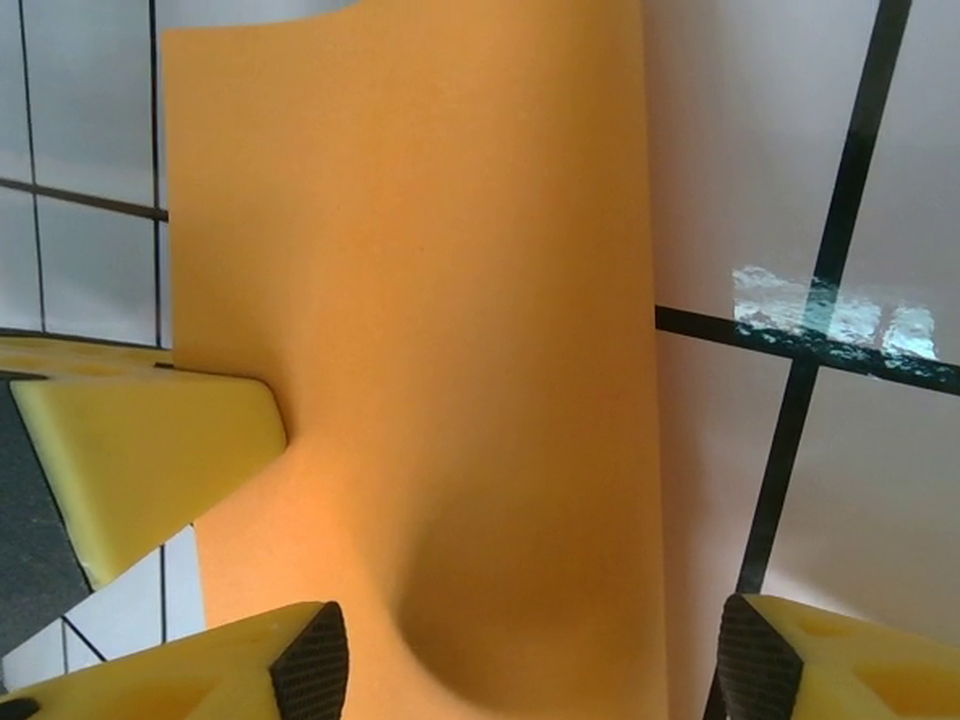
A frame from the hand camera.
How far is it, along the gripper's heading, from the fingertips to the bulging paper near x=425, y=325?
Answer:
0.034 m
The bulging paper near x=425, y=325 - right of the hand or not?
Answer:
No
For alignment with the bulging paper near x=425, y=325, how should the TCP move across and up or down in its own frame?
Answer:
Left by 0.018 m, up by 0.035 m
